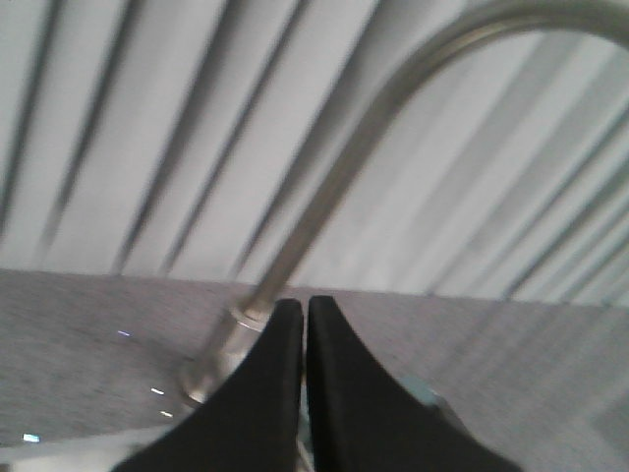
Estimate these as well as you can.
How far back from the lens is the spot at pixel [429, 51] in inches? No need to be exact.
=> The depth is 11 in.
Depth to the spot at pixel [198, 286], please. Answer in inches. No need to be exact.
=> Roughly 21 in.
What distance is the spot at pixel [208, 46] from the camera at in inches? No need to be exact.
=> Roughly 15 in from the viewpoint.
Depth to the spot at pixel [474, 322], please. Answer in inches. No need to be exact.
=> About 31 in from the camera.
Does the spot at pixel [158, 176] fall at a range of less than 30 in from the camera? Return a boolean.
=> True
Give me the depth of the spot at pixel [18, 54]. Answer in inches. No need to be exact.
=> I'd estimate 13 in.
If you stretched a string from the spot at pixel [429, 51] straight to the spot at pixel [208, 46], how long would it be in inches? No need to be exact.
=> It's about 7 in.
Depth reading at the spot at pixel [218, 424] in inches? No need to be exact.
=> Roughly 3 in from the viewpoint.
